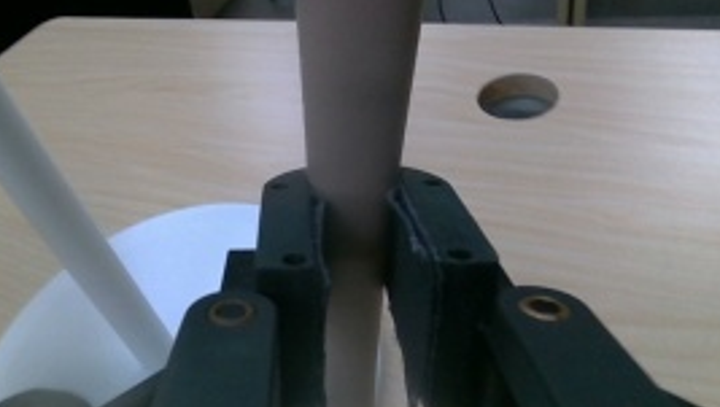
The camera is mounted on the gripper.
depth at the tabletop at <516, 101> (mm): 408
